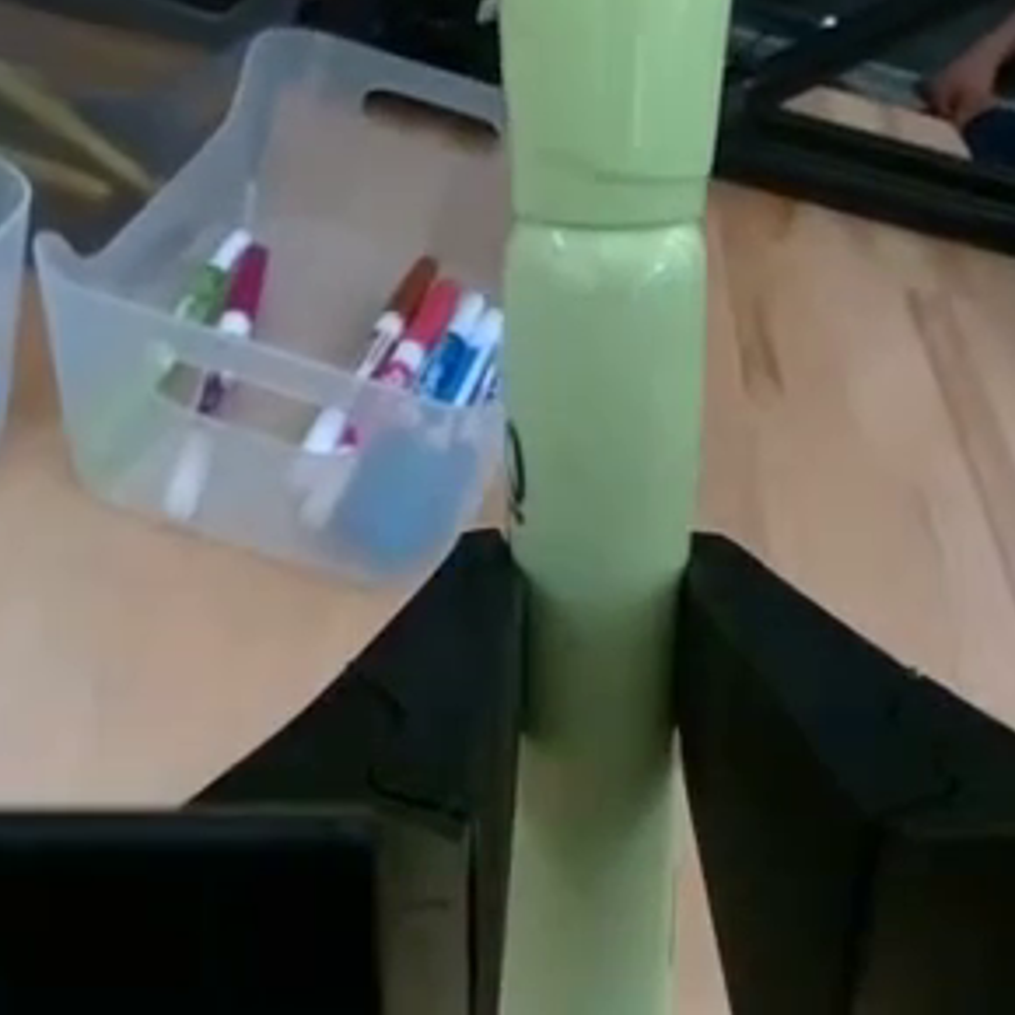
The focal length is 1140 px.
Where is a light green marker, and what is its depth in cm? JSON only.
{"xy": [596, 281], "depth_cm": 8.9}
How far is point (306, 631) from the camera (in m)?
0.323
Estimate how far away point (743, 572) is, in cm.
9.6
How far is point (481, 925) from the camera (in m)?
0.062
